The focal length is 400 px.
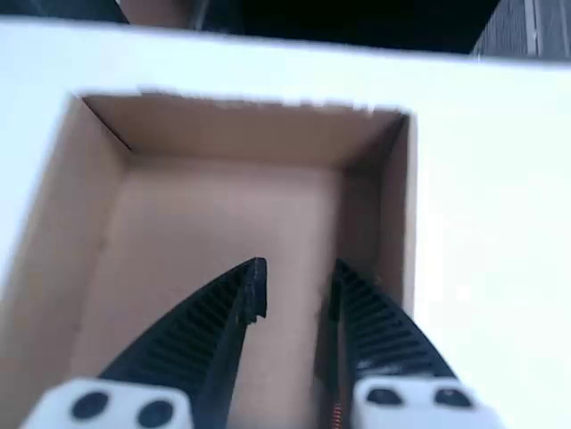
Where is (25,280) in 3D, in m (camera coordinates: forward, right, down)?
(0.166, -0.111, 0.027)

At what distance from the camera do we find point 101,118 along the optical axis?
200 mm

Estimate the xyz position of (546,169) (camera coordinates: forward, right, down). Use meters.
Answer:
(0.206, 0.129, -0.023)

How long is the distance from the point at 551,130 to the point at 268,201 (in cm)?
15.4

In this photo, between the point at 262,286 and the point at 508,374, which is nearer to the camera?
the point at 262,286

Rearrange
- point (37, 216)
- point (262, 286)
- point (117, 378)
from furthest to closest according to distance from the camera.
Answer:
point (37, 216), point (262, 286), point (117, 378)

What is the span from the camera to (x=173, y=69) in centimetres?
24.6

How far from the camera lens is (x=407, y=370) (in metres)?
0.085

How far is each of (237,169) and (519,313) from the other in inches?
6.02

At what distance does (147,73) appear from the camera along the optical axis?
0.809 ft

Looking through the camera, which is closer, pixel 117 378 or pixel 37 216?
pixel 117 378

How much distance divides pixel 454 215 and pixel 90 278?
0.184m

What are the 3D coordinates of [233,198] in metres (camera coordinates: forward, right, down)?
(0.210, -0.031, -0.008)

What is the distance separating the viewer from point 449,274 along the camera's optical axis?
0.192 metres

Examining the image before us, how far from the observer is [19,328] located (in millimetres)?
164

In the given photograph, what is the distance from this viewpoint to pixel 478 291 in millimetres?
188

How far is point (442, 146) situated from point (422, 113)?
0.022 meters

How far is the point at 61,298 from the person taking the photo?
18.5cm

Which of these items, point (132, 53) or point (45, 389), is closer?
point (45, 389)

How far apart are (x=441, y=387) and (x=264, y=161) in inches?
6.16

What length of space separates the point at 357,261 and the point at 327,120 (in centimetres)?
6.8

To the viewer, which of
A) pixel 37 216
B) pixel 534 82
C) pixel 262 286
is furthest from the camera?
pixel 534 82

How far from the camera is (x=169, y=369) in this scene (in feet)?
0.276
